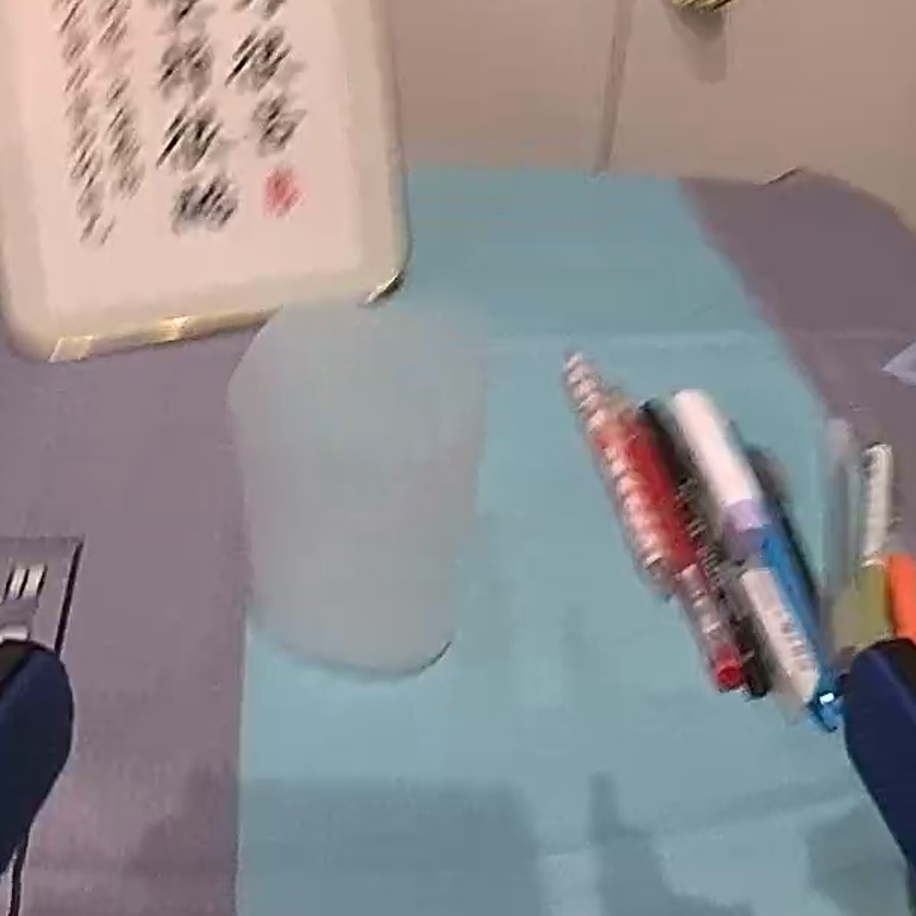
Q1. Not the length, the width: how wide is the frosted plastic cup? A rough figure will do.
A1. About 6 centimetres.

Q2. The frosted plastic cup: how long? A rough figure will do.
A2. About 11 centimetres.

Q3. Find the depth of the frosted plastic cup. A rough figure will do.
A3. About 27 centimetres.

